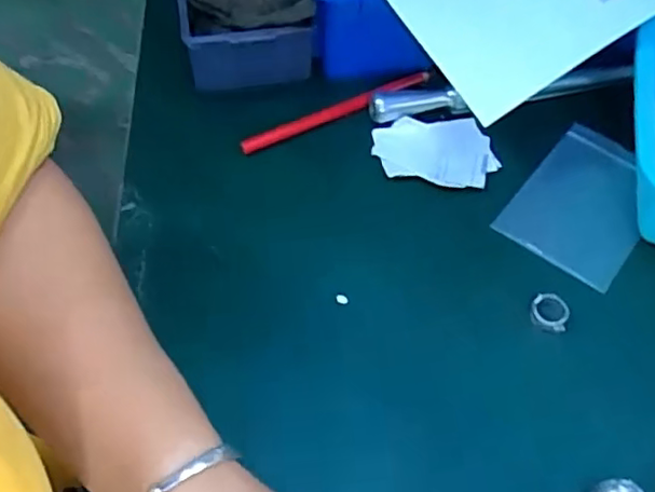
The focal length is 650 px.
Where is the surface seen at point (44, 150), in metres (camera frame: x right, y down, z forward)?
(-0.125, -0.042, 0.285)

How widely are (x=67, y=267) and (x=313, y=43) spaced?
0.270 meters

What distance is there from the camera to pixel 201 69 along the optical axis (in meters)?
0.474

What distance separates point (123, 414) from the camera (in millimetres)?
251

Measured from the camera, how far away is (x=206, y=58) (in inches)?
18.26

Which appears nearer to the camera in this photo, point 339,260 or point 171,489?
point 171,489

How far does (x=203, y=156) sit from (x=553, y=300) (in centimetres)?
24.9

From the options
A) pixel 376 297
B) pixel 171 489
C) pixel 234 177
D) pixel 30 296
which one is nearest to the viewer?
pixel 171 489

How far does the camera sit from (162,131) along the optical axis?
45.9cm

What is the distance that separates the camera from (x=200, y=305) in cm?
39.9

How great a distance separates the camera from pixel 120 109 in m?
1.664

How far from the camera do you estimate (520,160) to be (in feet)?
1.528

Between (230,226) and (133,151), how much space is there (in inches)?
3.65

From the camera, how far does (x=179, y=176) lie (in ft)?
1.468

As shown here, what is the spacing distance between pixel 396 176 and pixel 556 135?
12.6 cm

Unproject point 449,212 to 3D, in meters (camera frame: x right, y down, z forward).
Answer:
(0.081, -0.023, 0.435)

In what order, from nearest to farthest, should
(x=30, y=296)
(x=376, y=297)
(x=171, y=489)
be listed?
(x=171, y=489)
(x=30, y=296)
(x=376, y=297)

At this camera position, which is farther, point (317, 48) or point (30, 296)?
point (317, 48)

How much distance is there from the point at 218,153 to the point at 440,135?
15.9cm

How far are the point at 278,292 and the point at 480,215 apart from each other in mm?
143

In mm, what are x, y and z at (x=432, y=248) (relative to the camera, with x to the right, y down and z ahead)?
(67, 2, 420)

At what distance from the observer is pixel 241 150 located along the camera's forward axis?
0.461 m

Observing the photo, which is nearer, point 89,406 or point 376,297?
point 89,406
